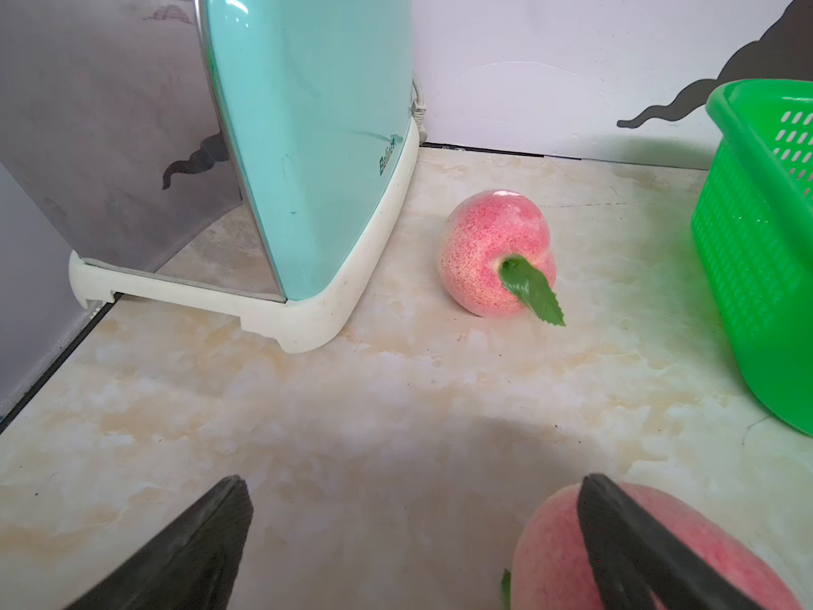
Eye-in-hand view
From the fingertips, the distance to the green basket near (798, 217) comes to 19.3 centimeters.
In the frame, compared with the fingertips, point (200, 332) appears higher.
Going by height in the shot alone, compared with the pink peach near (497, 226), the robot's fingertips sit lower.
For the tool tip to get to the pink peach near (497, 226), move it 4.8 centimeters right, 3.7 centimeters up and 12.1 centimeters forward.
